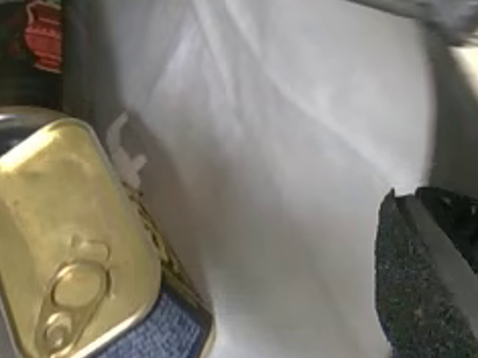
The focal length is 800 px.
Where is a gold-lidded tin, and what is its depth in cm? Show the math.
Location: (104, 310)
Endpoints: (6, 320), (153, 224)
Apparent size = √((153 − 6)² + (320 − 224)²) = 176 px
Physical size ≈ 6.4 cm
Distance = focal length × physical size / apparent size = 800 × 6.4 / 176 = 29.1 cm
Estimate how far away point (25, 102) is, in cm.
31.7
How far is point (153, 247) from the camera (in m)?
0.29
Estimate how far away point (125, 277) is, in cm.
28.2
